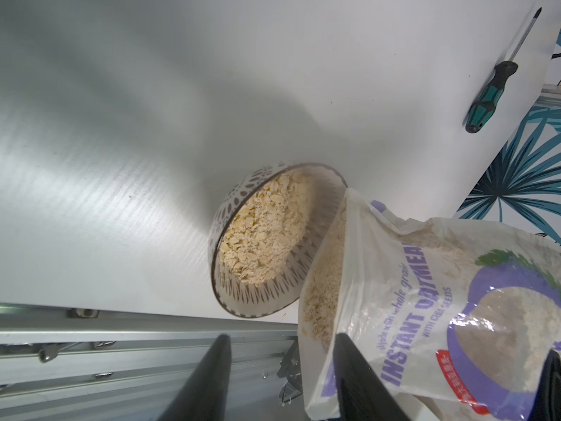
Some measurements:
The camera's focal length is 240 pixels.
From where the picture was taken, the bag @ (437, 291) is about 12.8 cm away.
The distance from the camera to point (483, 24) comes out to 28.8 cm.
The segment joining point (74, 222) and the bag @ (437, 291) has a length of 20.2 cm.
